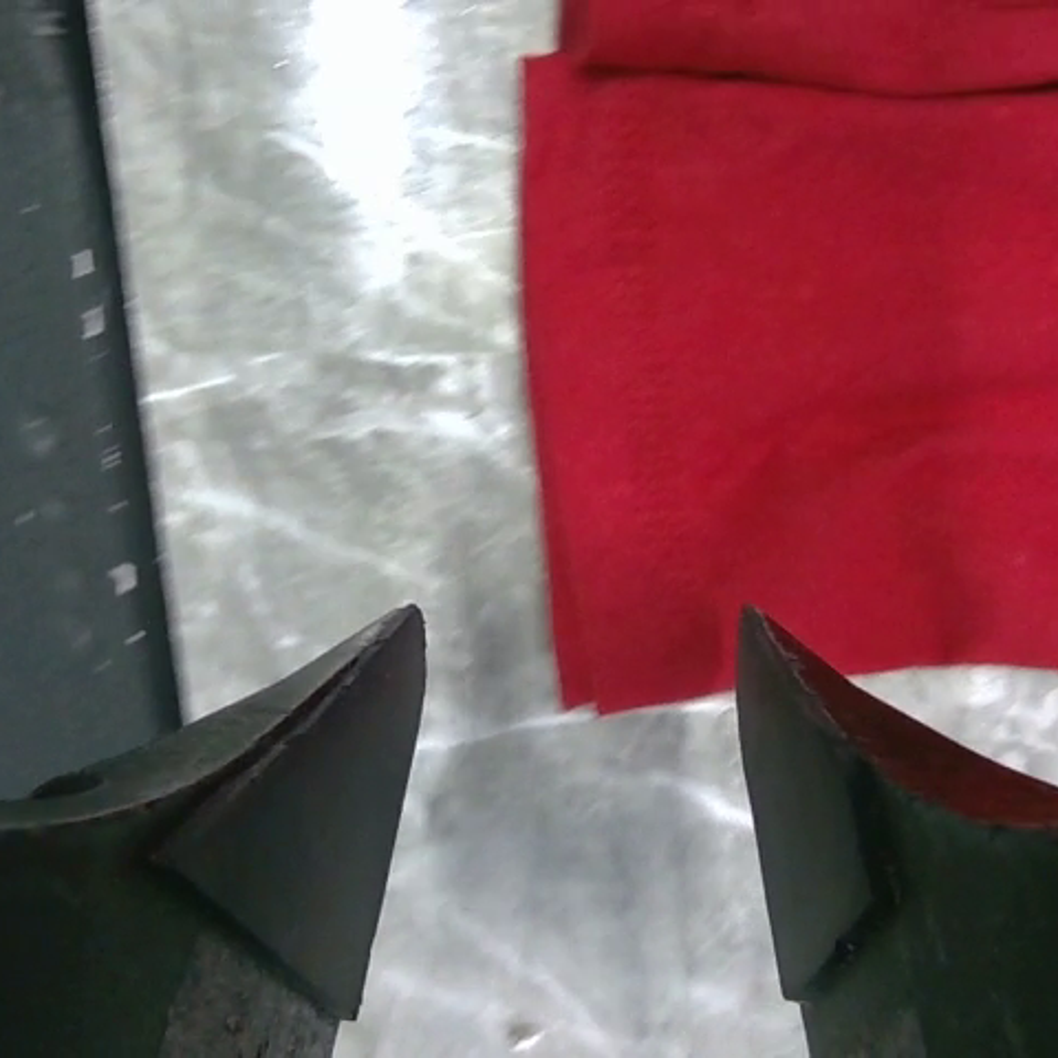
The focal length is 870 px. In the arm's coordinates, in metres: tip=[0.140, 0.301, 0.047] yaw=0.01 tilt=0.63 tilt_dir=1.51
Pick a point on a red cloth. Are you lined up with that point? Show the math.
Red cloth: at (913, 375)
Spot straight below the gripper: (574, 572)
Error right in the picture: about 0.068 m
Error up in the picture: about 0.040 m
Picture right, in the arm's axes = (cos(yaw), sin(yaw)) = (cos(0.01), sin(0.01)) = (1.000, 0.010)
Picture up, in the arm's axes = (-sin(yaw), cos(yaw)) = (-0.010, 1.000)
Move = error right * picture right + error up * picture up = 0.068 * (1.000, 0.010) + 0.040 * (-0.010, 1.000) = (0.068, 0.041) m
New position = tip + move = (0.140, 0.301) + (0.068, 0.041) = (0.208, 0.342) m
Length of the move = sqrt(0.068^2 + 0.041^2) = 0.079 m
Lined up (within 0.02 m)? 0.079 >= 0.02, so no
